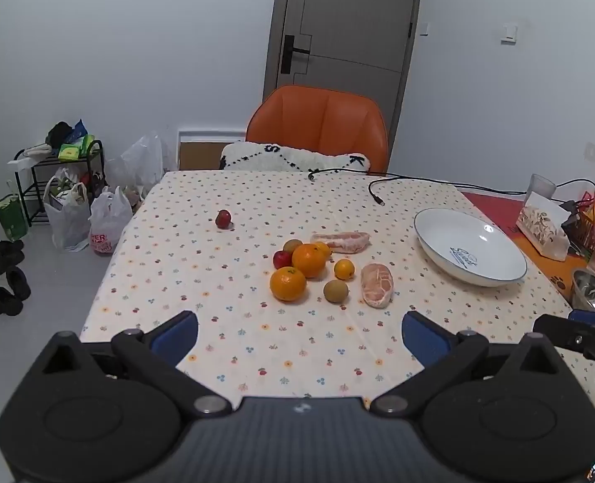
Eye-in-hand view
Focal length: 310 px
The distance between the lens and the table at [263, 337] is 29.2 cm.
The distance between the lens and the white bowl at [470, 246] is 47.7 cm.
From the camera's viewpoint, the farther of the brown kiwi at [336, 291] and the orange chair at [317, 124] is the orange chair.
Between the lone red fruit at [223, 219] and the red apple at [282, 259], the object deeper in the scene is the lone red fruit.
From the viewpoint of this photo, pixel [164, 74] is 145.3 cm away.
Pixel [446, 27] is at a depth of 122.9 cm.
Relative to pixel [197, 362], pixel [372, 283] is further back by 10.2 cm.
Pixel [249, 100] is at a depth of 165.0 cm.
